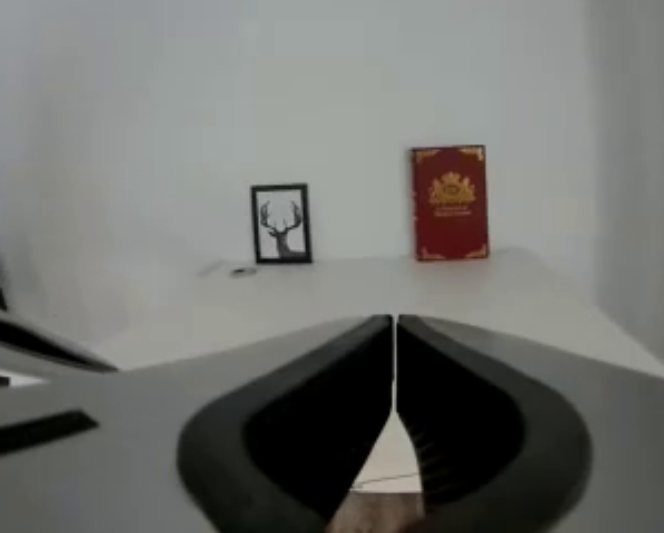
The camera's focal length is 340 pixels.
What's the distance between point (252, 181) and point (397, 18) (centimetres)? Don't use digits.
Fifty-five centimetres
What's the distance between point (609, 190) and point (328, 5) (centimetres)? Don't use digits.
Eighty-seven centimetres
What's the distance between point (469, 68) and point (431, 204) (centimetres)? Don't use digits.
Thirty-four centimetres
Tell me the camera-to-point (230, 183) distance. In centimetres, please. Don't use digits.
Eighty-seven centimetres
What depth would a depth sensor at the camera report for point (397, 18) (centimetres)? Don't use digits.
Sixty-four centimetres
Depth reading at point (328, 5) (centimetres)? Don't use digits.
Sixty-seven centimetres
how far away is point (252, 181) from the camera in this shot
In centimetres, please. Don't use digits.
Eighty-six centimetres
